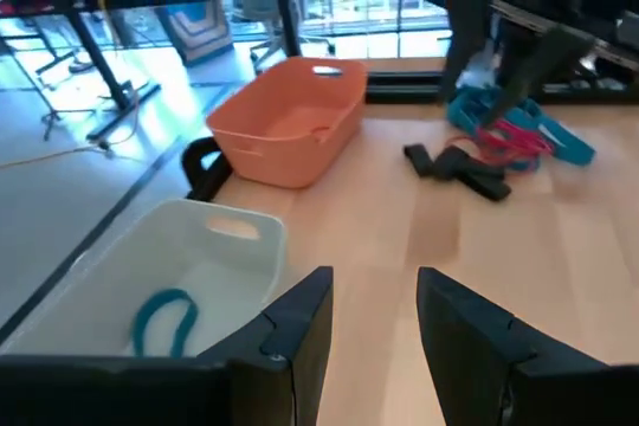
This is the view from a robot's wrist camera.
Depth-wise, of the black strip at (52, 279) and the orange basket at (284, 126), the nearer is the orange basket.
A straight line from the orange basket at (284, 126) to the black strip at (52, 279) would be 1.594 m long.
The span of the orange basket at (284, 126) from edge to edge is 0.218 m.
